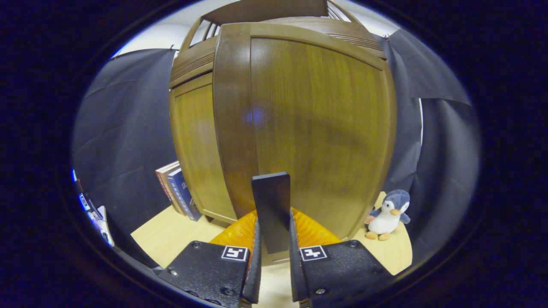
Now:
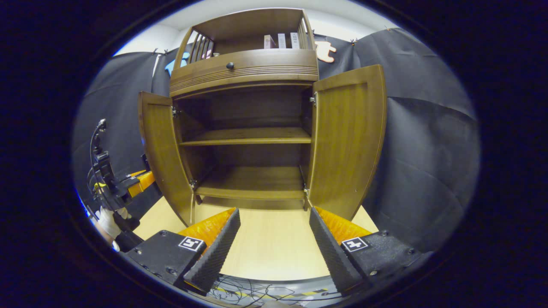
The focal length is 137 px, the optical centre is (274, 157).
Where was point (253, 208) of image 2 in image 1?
hidden
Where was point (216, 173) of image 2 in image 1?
hidden
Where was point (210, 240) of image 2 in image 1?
on the gripper
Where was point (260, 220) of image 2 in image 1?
hidden
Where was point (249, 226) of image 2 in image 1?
hidden
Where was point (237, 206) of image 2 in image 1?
hidden
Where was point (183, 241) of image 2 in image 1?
on the gripper
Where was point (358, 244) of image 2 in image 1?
on the gripper
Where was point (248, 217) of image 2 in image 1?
hidden
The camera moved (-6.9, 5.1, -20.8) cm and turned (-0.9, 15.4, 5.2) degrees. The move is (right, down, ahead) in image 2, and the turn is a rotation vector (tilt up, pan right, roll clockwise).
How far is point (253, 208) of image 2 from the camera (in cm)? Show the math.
In image 1: hidden, so can't triangulate
Depth: about 63.7 cm
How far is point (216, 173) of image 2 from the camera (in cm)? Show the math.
In image 1: hidden, so can't triangulate
Depth: about 81.2 cm
